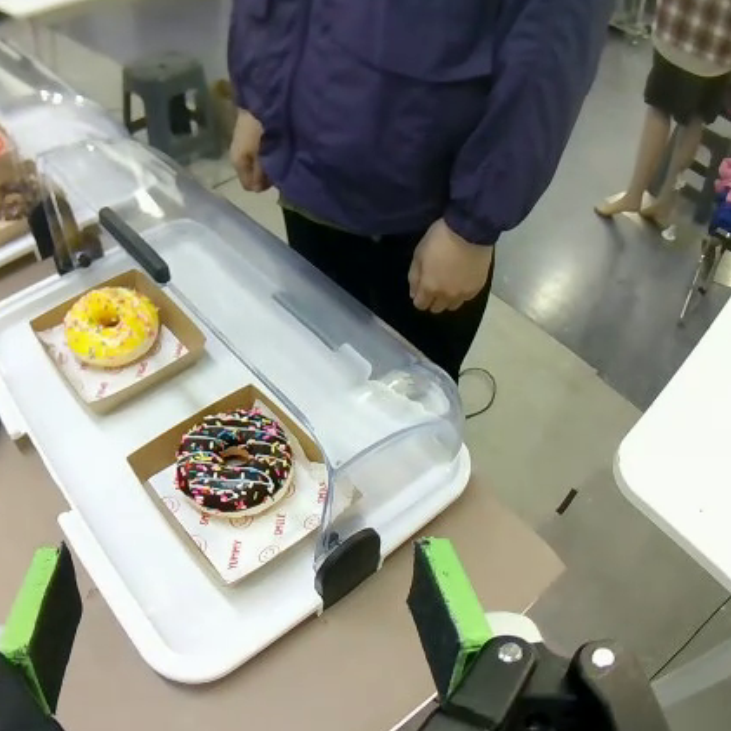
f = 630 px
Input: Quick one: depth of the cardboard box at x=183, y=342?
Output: roughly 0.616 m
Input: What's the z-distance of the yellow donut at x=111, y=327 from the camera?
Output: roughly 0.592 m
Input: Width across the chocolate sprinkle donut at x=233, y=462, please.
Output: roughly 0.090 m
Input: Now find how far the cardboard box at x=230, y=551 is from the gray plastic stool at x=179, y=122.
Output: roughly 2.406 m
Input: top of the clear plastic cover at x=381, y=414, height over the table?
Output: roughly 0.194 m
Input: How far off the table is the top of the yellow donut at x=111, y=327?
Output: roughly 0.045 m
